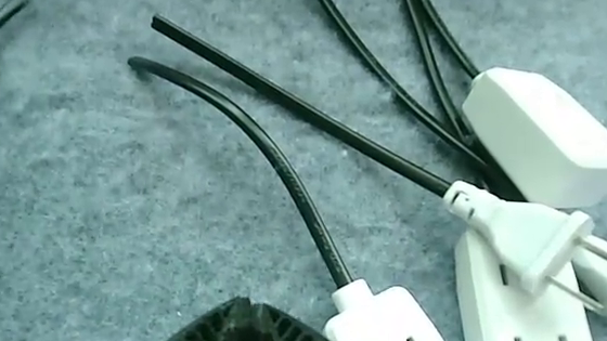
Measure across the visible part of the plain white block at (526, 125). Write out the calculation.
Actual span ~ 5.6 cm
Edge pixels: (476, 78), (603, 197)
Apparent span = sqrt((603 - 476)**2 + (197 - 78)**2) = 174 px
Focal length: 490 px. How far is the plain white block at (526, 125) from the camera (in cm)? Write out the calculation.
Depth = focal length * actual span / apparent span = 490 * 5.6 / 174 = 15.8 cm
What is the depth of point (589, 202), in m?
0.150
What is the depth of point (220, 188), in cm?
17.7
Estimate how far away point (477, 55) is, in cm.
19.5
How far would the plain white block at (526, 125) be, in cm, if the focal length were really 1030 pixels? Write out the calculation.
Depth = focal length * actual span / apparent span = 1030 * 5.6 / 174 = 33.1 cm
